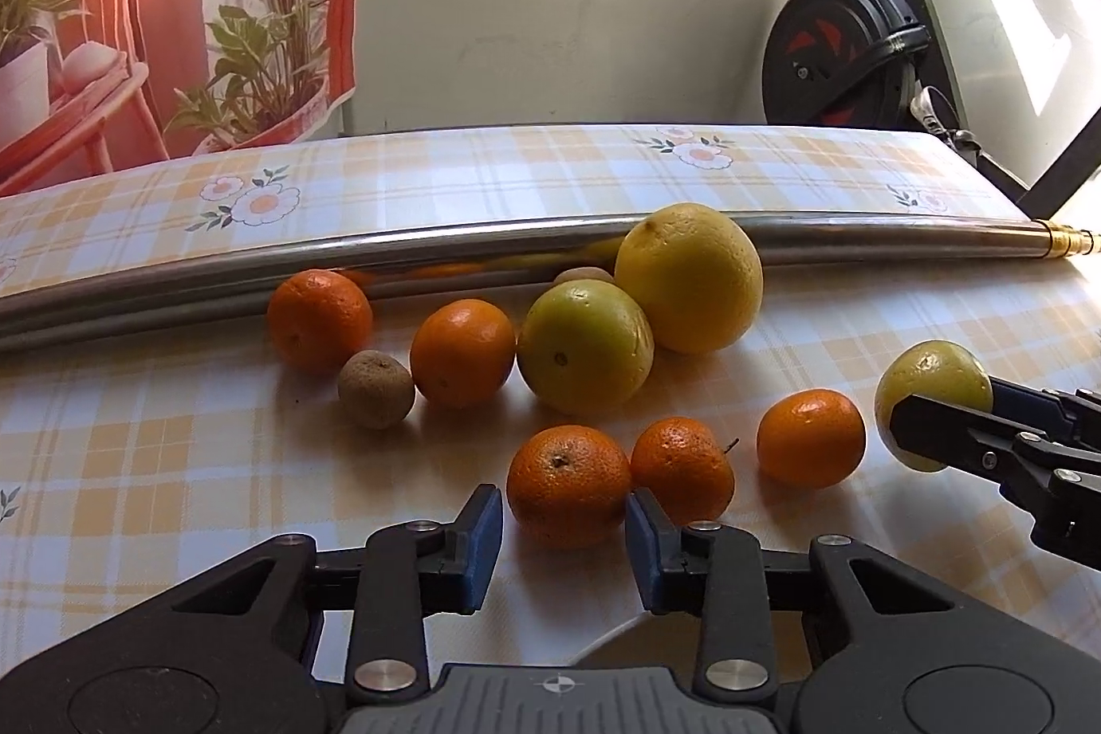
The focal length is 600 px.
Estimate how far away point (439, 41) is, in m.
1.109
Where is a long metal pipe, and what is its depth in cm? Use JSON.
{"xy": [493, 246], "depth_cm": 23.3}
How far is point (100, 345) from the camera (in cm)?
20.4
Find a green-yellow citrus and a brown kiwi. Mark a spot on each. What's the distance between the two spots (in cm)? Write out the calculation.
Green-yellow citrus: at (586, 346), depth: about 18.8 cm
Brown kiwi: at (375, 388), depth: about 18.6 cm
Gap in the image plane: about 6.9 cm
Depth gap = 18.8 - 18.6 = 0.2 cm
Straight-line distance = sqrt(gap in the image plane^2 + depth gap^2) = sqrt(6.9^2 + 0.2^2) = 6.9 cm
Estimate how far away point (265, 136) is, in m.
0.797
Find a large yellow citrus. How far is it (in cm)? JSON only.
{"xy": [690, 276], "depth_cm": 20.2}
